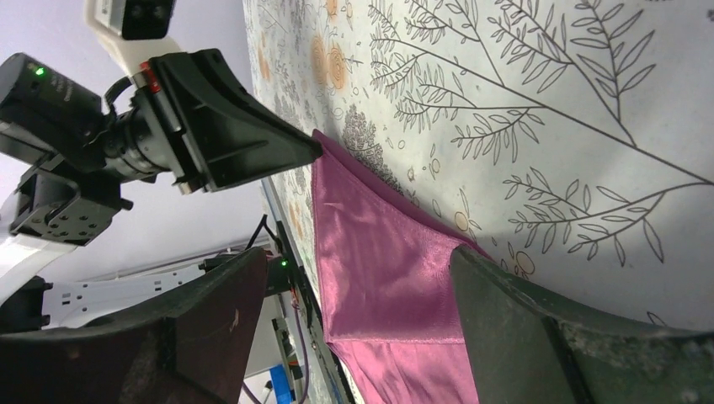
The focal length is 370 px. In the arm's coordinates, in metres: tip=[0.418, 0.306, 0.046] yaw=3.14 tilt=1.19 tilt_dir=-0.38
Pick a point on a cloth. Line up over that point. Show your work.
Cloth: at (385, 247)
Where the gripper would land: (434, 230)
Offset right in the picture ≈ -0.042 m
Offset up in the picture ≈ -0.037 m
Picture right, in the arm's axes = (cos(yaw), sin(yaw)) = (cos(3.14), sin(3.14)) = (-1.000, 0.002)
Picture up, in the arm's axes = (-sin(yaw), cos(yaw)) = (-0.002, -1.000)
Move = offset right × picture right + offset up × picture up = -0.042 × (-1.000, 0.002) + (-0.037) × (-0.002, -1.000) = (0.042, 0.037) m
New position = tip + move = (0.418, 0.306) + (0.042, 0.037) = (0.460, 0.343) m
Length of the move = √(0.042² + 0.037²) = 0.056 m
Already lined up (within 0.02 m)? 0.056 ≥ 0.02, so no
